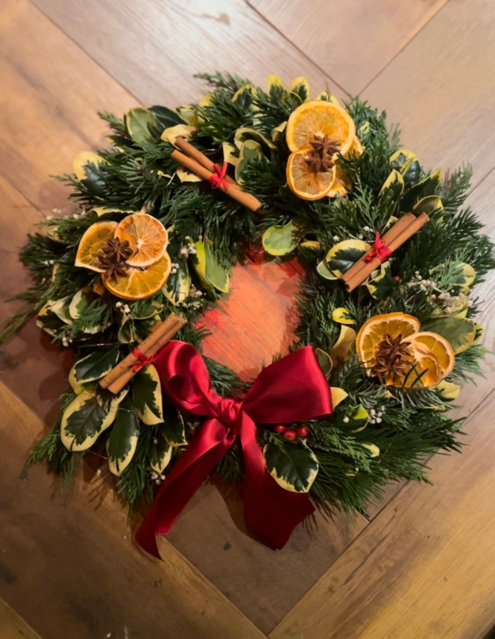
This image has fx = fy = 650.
Before I pick it up, is the red satin bow located at (222, 429) wider than 0.32 m? (yes/no) Answer: No.
What's the span of the cinnamon stick located at (208, 174) along its longest direction? Answer: 0.085 m.
larger object among the dried orange slice located at (140, 280) and the red ribbon tail located at (185, 483)? Answer: The red ribbon tail.
narrower than 0.05 m, the star anise pod located at (392, 358)? (yes/no) Answer: Yes.
Need depth of the orange slice with star anise located at (320, 125) from the camera. Answer: 0.532 m.
longest dimension the orange slice with star anise located at (320, 125) Answer: 0.056 m.
